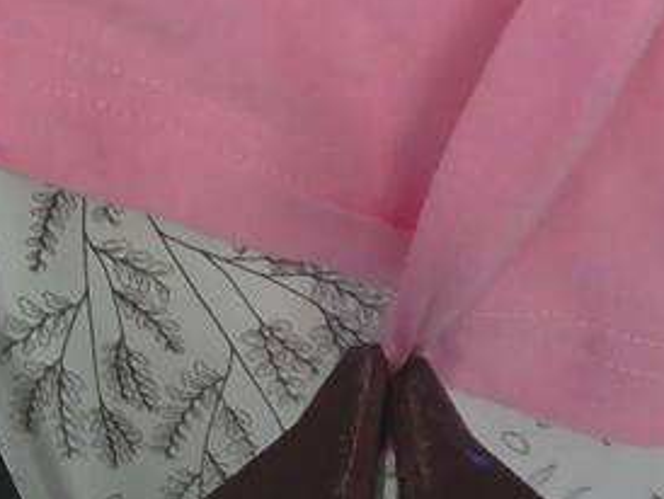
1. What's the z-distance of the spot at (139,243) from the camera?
Roughly 7.0 inches.
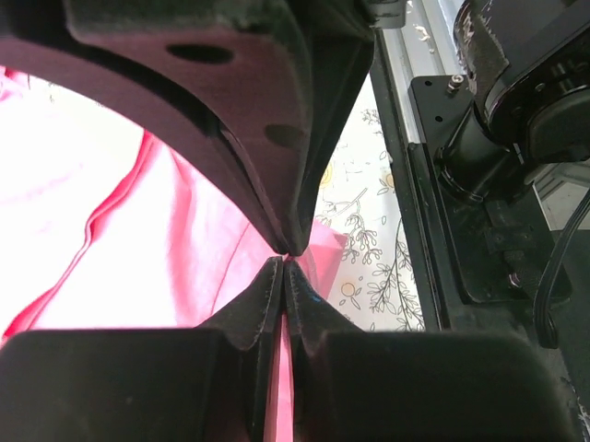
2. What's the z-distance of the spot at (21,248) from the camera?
Roughly 10.0 inches.
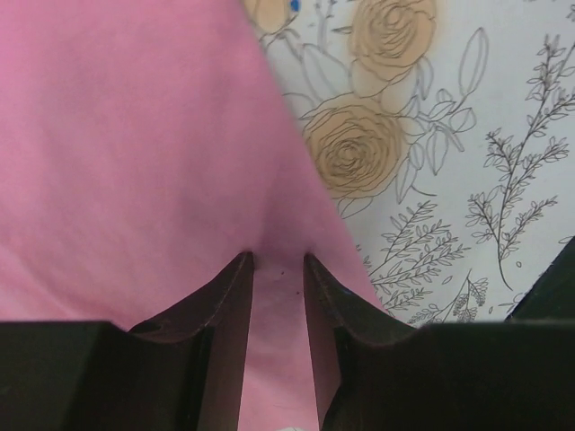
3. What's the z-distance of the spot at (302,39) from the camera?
Roughly 4.2 inches.
